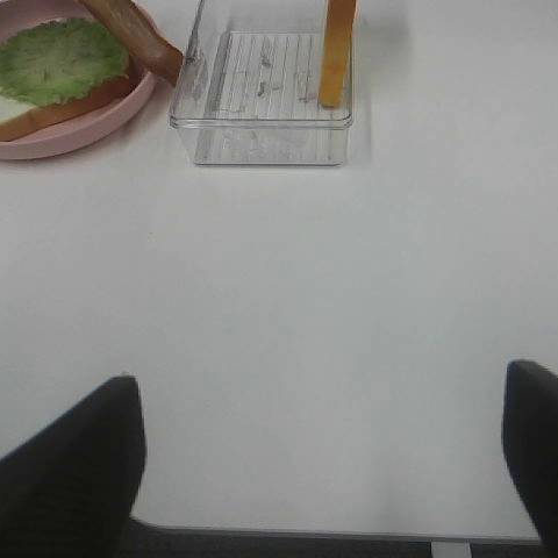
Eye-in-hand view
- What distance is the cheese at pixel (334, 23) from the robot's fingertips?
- 0.360 meters.
